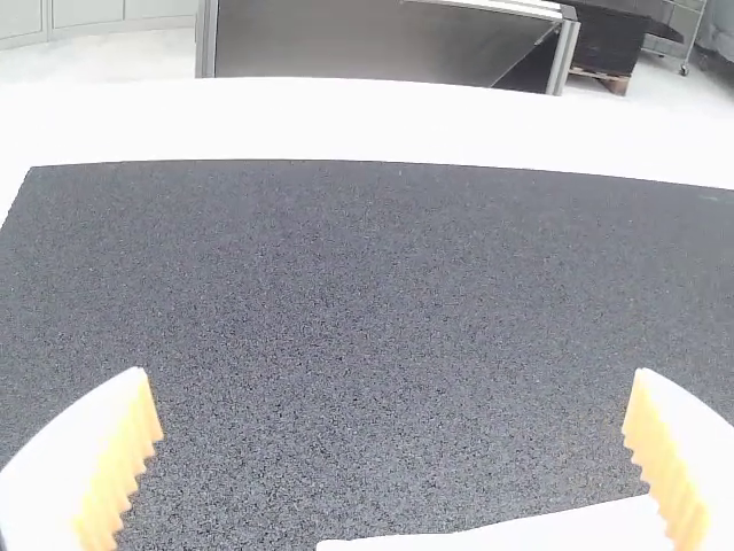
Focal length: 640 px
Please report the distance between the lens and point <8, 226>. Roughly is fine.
about 509 millimetres

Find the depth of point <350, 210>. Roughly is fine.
about 606 millimetres

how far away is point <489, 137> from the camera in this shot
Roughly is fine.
about 785 millimetres

